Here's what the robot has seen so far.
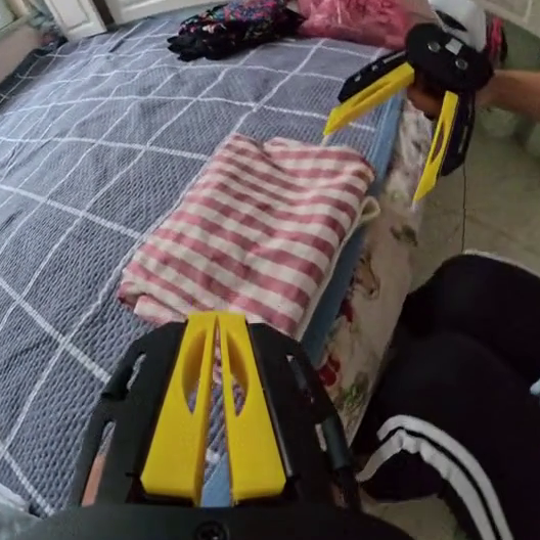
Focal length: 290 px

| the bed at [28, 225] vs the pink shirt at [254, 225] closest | pink shirt |
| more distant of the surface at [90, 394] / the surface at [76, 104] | surface at [76, 104] |
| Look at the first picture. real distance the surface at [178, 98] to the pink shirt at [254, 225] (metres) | 0.463 |
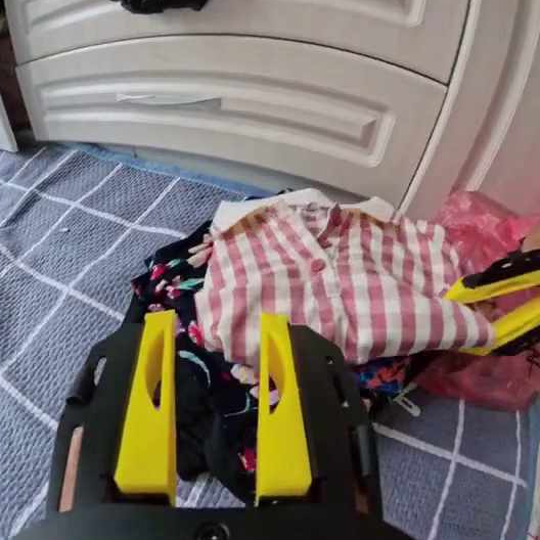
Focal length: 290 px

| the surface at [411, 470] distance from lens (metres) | 0.301 |
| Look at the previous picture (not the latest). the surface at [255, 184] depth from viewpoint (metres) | 0.348 |
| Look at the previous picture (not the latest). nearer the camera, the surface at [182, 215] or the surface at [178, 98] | surface at [182, 215] |
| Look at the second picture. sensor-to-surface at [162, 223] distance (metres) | 0.499 |
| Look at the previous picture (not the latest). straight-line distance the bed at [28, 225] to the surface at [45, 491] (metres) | 0.463 |
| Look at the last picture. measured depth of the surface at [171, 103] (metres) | 0.456 |
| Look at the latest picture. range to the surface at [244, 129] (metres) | 0.486 |
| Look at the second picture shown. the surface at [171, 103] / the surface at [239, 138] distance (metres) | 0.139 |
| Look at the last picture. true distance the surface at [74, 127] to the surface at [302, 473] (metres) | 0.773 |
